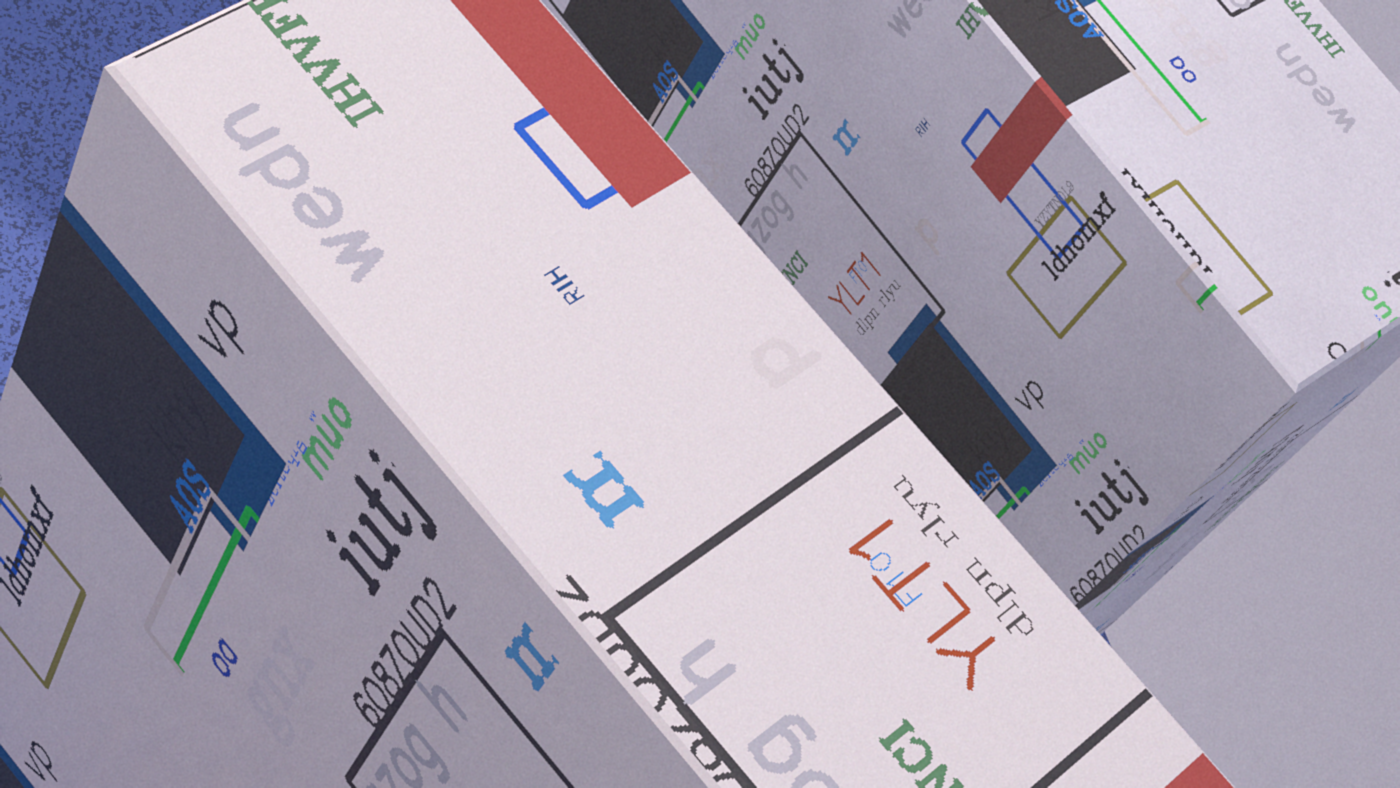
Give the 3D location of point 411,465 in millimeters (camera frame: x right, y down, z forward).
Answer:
(-34, 8, 332)

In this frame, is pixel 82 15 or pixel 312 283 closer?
pixel 312 283

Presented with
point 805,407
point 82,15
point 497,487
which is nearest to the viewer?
point 497,487

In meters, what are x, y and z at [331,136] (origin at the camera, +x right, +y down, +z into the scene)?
(-0.045, -0.031, 0.345)

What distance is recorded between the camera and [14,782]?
468 mm

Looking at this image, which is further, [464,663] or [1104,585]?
[1104,585]

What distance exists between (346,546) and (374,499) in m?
0.01

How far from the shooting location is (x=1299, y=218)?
41.5cm

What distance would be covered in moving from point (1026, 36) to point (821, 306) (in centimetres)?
7.2

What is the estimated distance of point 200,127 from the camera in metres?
0.34

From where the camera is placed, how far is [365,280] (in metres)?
0.34

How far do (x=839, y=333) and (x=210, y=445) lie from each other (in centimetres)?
13.6

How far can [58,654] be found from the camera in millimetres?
431

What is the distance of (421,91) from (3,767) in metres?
0.17

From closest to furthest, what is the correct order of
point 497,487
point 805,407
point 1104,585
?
point 497,487 < point 805,407 < point 1104,585

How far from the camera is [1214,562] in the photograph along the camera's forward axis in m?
1.75

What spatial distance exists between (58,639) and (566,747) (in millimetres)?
122

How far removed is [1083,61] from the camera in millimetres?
416

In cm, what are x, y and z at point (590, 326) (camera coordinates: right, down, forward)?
(-1.3, -0.8, 34.4)

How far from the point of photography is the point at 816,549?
339mm

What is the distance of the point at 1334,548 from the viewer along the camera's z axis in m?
1.79

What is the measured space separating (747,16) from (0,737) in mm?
169
